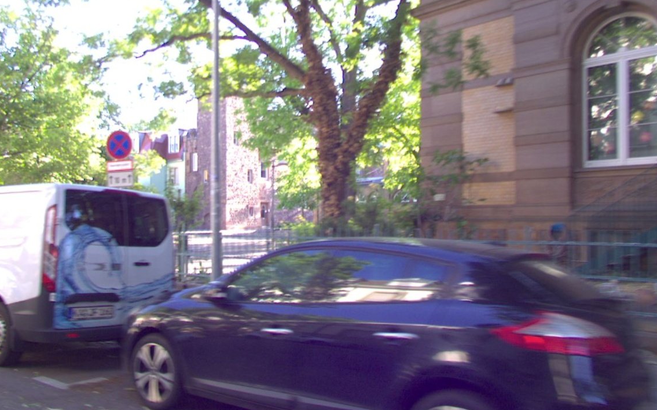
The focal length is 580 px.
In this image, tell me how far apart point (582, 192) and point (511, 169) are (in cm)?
163

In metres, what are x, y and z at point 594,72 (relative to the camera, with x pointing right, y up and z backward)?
(5.67, 2.77, -13.17)

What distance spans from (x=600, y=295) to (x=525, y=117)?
10498 mm

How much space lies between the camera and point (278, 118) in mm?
24412

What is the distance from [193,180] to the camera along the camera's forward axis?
56.3 meters

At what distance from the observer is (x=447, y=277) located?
3483 millimetres

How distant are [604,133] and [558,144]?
1074mm

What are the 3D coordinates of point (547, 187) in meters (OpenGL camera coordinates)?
(4.60, 0.37, -12.90)

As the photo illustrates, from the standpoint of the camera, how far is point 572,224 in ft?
40.8

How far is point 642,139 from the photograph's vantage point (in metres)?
12.5

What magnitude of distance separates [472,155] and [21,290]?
36.4 ft

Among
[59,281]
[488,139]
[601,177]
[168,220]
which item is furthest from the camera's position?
[488,139]

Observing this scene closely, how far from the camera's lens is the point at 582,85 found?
42.0 feet

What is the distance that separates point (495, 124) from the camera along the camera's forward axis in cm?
1395

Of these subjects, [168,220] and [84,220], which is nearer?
[84,220]

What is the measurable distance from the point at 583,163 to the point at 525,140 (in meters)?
1.24

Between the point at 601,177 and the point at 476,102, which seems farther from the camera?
the point at 476,102

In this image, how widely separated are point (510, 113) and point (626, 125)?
7.64 ft

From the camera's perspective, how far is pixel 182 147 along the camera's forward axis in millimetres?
57925

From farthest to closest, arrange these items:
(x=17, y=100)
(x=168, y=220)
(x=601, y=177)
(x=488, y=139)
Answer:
(x=17, y=100), (x=488, y=139), (x=601, y=177), (x=168, y=220)

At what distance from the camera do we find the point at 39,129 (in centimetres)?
1900

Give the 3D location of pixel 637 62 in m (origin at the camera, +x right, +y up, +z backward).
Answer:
(6.27, 2.84, -12.65)
